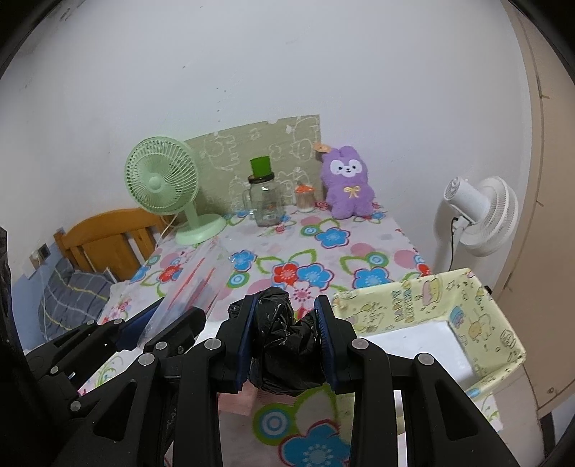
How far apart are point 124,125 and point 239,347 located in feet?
2.947

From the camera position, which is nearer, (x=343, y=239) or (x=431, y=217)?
(x=343, y=239)

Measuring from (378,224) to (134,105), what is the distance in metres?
0.897

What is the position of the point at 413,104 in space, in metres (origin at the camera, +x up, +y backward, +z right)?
(0.463, -0.524, 0.417)

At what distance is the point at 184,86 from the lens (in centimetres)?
51.7

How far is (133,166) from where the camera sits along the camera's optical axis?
43.9cm

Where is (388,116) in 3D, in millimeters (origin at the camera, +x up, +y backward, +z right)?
(411, -560, 325)

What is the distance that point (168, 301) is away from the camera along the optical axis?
134 mm

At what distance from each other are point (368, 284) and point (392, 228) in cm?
21.9

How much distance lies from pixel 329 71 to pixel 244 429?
818 millimetres

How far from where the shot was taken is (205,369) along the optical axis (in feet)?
0.207

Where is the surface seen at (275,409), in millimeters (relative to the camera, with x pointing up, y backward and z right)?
(-199, -216, -13)

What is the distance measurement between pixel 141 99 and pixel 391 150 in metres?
0.878

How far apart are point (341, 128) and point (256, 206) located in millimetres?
356

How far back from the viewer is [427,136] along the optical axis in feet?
1.888

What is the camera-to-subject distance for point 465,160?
59.5 cm

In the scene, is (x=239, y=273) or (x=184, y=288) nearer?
(x=184, y=288)

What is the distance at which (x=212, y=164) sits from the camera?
0.668 meters

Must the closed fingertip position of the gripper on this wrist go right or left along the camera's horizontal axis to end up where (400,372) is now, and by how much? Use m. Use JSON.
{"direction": "right", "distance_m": 0.041}

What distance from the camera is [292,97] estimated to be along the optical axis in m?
0.552

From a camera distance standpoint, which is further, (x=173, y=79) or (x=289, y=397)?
(x=173, y=79)

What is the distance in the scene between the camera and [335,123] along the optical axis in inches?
23.22

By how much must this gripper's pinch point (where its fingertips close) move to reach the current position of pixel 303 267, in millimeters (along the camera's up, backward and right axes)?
(-5, -318, 35)

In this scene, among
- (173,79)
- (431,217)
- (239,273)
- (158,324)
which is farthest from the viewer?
(431,217)

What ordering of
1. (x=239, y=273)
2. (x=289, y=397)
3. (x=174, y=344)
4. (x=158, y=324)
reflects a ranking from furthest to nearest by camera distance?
1. (x=239, y=273)
2. (x=289, y=397)
3. (x=158, y=324)
4. (x=174, y=344)

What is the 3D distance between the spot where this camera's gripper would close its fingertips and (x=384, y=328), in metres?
0.198

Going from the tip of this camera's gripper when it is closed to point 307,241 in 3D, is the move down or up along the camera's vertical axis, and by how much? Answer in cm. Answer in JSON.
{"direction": "up", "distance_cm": 4.7}
